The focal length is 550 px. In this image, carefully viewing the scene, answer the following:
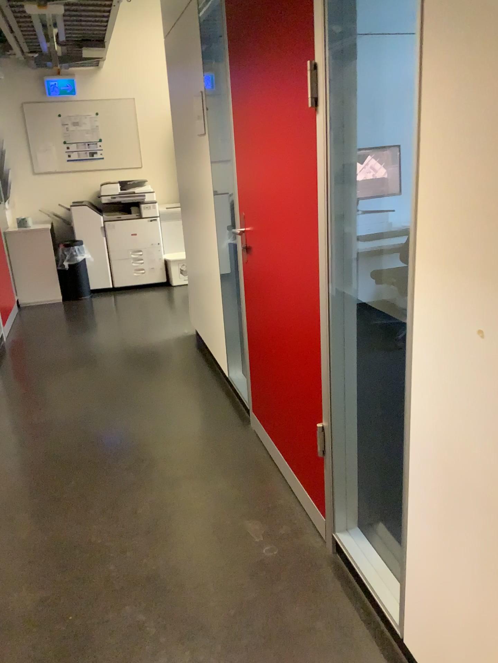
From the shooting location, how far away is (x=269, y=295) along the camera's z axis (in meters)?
2.28

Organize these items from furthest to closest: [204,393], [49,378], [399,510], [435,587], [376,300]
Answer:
[49,378], [204,393], [399,510], [376,300], [435,587]

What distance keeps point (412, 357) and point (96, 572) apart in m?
1.40

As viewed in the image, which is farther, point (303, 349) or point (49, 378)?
point (49, 378)

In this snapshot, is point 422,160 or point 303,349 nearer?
point 422,160

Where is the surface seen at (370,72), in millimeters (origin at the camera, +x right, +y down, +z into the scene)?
(337, -691, 1505)

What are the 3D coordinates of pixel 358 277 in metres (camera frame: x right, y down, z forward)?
(0.34, -0.14, 1.68)

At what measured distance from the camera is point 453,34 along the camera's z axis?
963mm

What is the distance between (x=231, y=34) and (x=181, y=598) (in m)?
2.12

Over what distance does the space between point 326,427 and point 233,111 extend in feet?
4.50

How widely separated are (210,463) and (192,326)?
1978mm

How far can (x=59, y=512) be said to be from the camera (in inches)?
89.9

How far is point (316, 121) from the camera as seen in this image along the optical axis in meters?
1.58

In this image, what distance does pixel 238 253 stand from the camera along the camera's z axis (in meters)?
2.69

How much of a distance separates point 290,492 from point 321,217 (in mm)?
1255

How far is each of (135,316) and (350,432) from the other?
136 inches

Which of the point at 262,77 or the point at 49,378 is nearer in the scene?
the point at 262,77

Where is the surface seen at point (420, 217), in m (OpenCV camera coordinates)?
(0.36, -0.22, 1.15)

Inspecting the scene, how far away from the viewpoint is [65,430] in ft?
9.72

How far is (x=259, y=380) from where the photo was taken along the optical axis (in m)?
2.61

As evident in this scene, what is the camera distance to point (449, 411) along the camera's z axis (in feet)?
3.75

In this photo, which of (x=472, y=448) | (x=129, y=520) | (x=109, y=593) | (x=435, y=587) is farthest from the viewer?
(x=129, y=520)

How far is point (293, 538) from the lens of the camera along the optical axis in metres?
2.06
